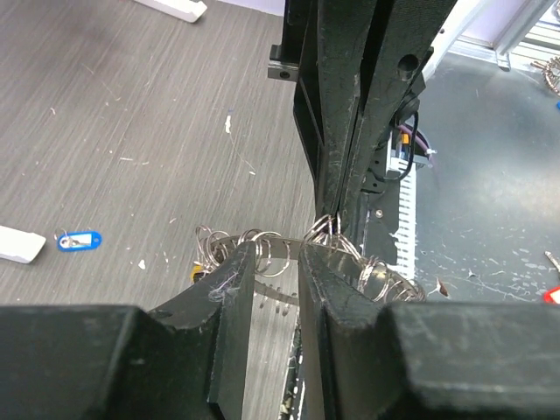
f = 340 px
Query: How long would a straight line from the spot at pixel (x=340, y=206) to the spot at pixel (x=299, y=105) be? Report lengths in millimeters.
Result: 66 mm
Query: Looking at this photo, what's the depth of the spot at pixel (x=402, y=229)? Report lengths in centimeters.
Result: 46.0 cm
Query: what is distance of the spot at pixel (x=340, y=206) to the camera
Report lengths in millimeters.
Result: 161 mm
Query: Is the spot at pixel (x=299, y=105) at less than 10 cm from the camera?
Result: no
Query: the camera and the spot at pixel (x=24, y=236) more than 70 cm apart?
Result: no
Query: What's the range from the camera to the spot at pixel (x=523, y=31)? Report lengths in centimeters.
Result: 61.8 cm
